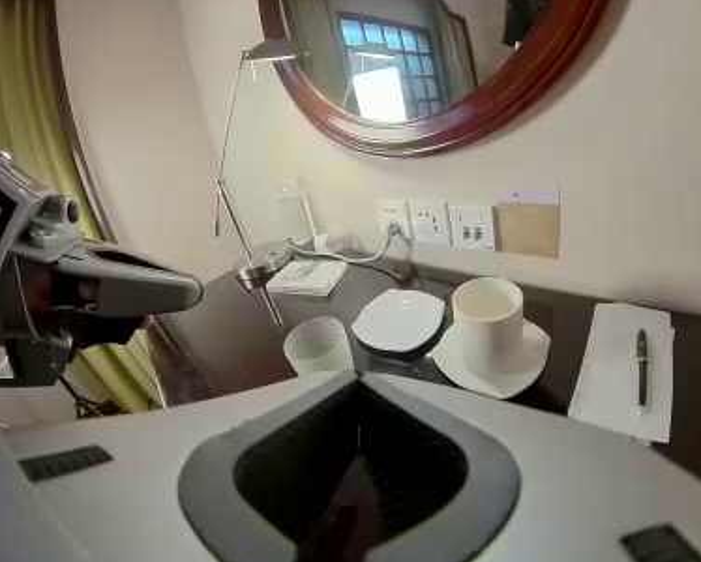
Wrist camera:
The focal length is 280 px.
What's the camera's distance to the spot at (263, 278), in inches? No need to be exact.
30 in
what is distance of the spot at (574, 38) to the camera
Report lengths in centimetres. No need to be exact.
20 cm
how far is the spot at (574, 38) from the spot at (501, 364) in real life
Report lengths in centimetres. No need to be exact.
41 cm
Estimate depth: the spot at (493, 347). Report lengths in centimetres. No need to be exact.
30 cm
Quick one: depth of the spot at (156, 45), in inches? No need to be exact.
34 in
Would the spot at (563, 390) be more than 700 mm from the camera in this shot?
no
